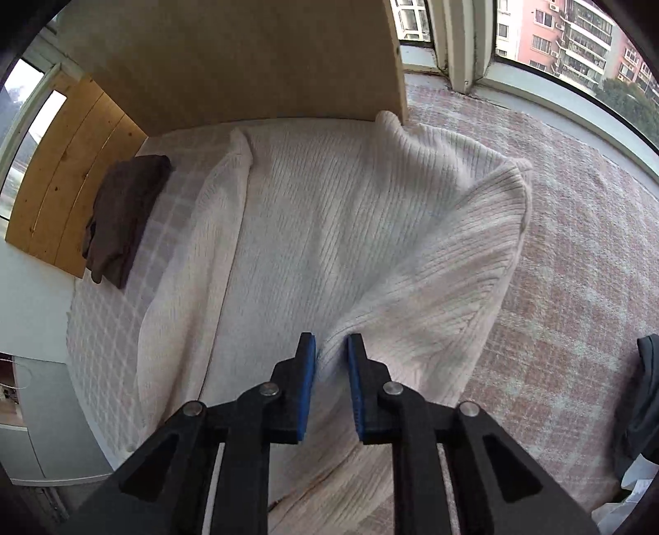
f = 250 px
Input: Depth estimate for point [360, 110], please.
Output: I'd estimate 19.8 cm.
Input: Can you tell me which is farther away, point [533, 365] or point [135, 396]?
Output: Farther: point [135, 396]
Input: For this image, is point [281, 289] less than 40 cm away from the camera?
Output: yes
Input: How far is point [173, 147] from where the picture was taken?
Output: Its depth is about 32.1 cm.
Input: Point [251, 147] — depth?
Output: Its depth is about 24.3 cm.
